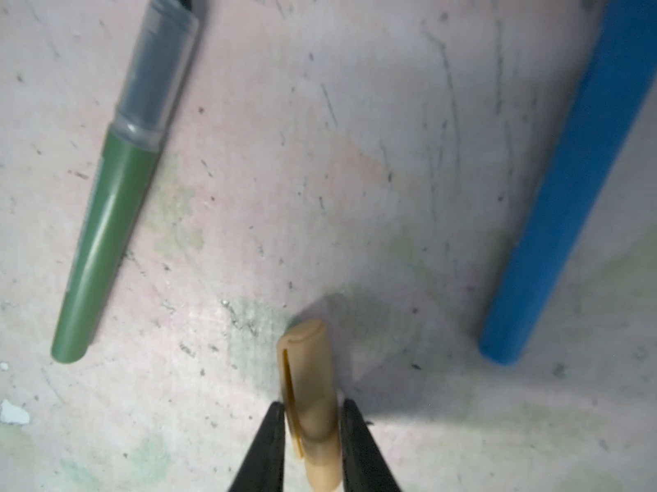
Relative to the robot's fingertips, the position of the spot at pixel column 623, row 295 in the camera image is higher.
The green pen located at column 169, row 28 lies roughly 11 cm from the fingertips.
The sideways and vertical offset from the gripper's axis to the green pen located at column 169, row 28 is 3 cm to the left and 10 cm up.
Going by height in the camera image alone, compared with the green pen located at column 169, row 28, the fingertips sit lower.
